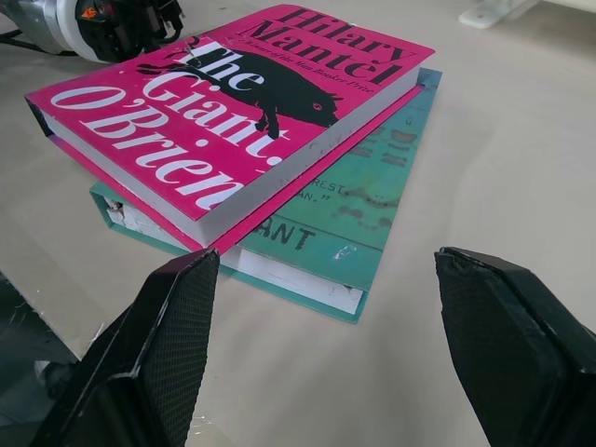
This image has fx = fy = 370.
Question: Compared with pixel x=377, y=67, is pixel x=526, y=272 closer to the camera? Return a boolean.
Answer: true

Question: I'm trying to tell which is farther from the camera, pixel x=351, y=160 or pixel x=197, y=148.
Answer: pixel x=351, y=160

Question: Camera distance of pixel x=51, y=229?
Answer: 9.0 inches

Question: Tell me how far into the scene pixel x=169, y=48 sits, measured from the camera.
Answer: 10.6 inches

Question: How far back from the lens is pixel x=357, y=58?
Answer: 10.7 inches

